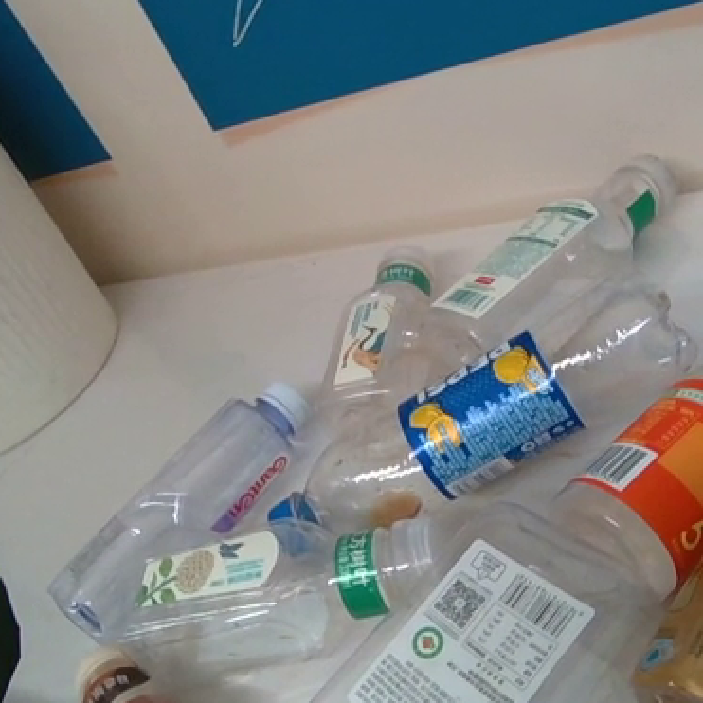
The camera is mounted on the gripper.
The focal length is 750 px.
- Which side of the orange-label bottle at <664, 457>, left or right from the camera's view, is farther from the white-label bottle at <474, 645> for a hand to reach in?
- Right.
- Sweeping a ruler's edge top-to-bottom across the picture, which object does it meet first, the white-label bottle at <474, 645> or the orange-label bottle at <664, 457>?
- The orange-label bottle.
- With pixel x growing to the right, is the x of the white-label bottle at <474, 645> minus the x of the orange-label bottle at <664, 457> negative or positive?
- Negative.
